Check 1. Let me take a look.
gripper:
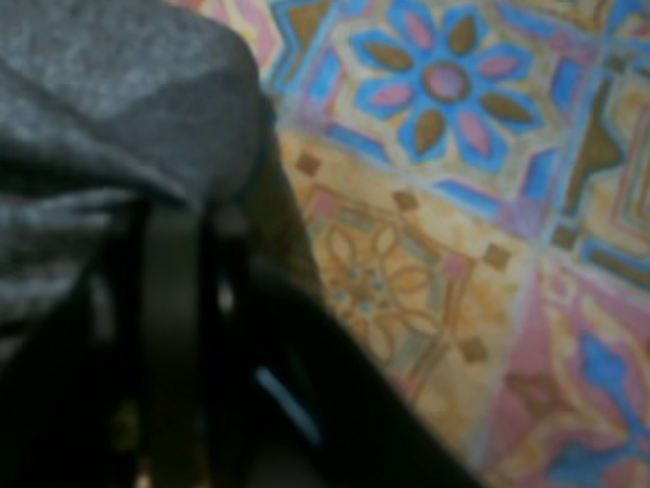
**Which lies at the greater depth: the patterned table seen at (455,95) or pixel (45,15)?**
The patterned table seen at (455,95)

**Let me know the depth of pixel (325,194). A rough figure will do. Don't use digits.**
Twenty-four centimetres

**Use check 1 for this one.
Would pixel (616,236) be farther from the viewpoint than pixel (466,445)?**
Yes

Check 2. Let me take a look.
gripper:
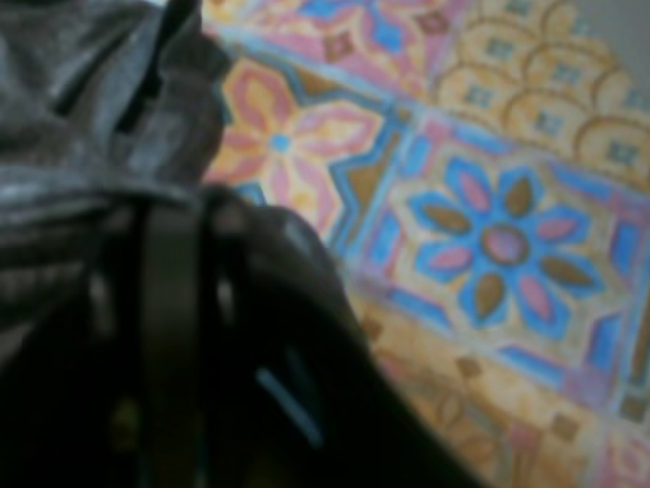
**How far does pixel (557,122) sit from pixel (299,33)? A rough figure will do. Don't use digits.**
Eleven centimetres

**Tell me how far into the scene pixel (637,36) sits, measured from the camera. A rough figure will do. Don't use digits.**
Thirty-four centimetres

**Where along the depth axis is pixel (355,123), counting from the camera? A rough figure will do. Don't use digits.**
Twenty-nine centimetres

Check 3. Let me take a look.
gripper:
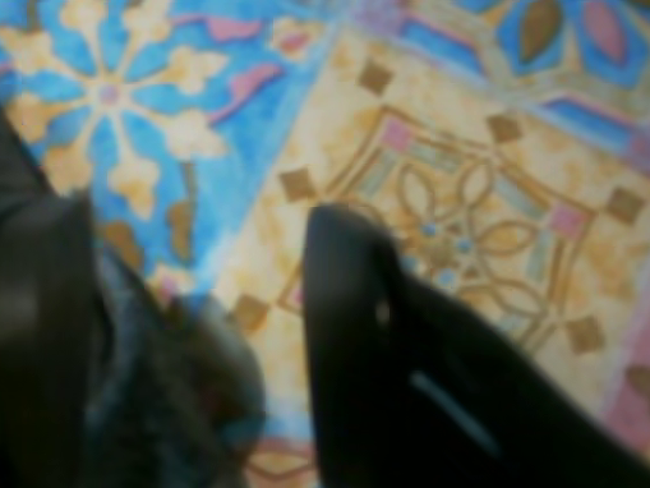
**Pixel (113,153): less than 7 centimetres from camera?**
No

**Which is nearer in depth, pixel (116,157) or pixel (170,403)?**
Pixel (170,403)

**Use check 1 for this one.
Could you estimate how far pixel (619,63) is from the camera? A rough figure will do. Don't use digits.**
Twenty-nine centimetres

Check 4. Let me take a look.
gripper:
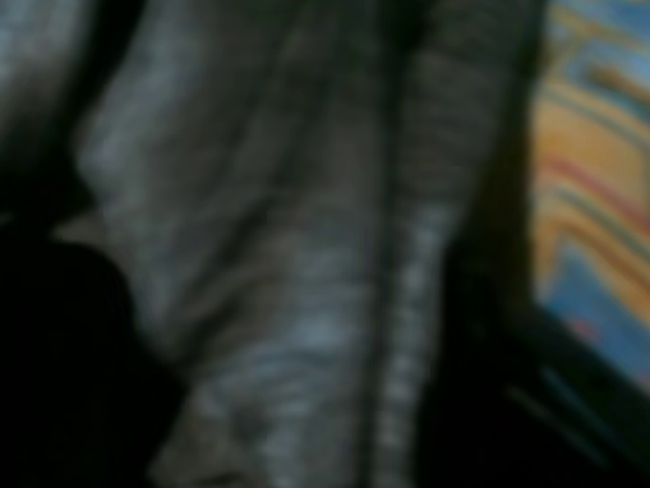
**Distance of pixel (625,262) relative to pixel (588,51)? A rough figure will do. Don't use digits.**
Three centimetres

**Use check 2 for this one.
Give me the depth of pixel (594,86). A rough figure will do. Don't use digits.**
Thirty-two centimetres

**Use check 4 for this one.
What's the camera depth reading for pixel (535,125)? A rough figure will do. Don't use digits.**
Eleven centimetres

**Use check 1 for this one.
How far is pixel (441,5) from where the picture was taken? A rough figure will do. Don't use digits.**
Twenty-eight centimetres

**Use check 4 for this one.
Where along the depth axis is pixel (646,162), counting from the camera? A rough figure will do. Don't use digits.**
Twelve centimetres

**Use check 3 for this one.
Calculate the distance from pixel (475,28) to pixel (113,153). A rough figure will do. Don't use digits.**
Ten centimetres

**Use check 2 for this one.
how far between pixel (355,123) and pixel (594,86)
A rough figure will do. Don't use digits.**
Ten centimetres

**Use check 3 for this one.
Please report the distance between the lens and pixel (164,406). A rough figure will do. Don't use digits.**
Thirteen centimetres

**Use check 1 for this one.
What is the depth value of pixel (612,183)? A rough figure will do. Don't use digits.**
Twenty-six centimetres

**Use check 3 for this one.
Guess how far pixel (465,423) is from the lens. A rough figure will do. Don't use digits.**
Eight centimetres

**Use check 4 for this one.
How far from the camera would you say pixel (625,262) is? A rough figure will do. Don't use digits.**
Twelve centimetres

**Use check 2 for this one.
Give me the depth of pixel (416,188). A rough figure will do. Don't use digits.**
Twenty-eight centimetres

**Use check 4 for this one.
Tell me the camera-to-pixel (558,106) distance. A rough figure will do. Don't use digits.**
Eleven centimetres

